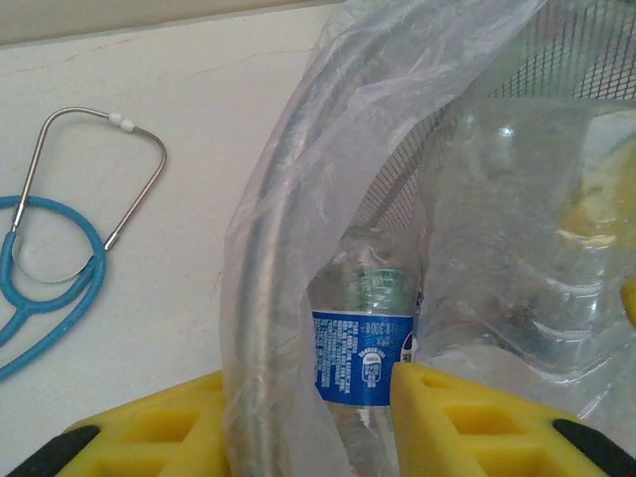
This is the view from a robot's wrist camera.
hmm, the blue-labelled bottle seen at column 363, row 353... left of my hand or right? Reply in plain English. That's right.
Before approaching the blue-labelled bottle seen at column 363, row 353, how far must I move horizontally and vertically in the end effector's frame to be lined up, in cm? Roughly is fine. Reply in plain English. Move 2 centimetres to the right and 6 centimetres down.
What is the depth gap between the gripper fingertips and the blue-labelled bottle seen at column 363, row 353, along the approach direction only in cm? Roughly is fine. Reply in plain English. 8 centimetres along the approach axis.
